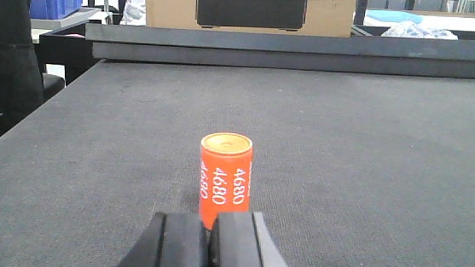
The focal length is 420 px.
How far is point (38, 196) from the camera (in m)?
0.420
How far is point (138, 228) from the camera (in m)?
0.378
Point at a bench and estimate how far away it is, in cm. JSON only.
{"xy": [364, 148], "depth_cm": 55.8}
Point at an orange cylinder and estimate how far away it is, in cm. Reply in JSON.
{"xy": [227, 177], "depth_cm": 34.8}
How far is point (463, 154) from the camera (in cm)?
55.5
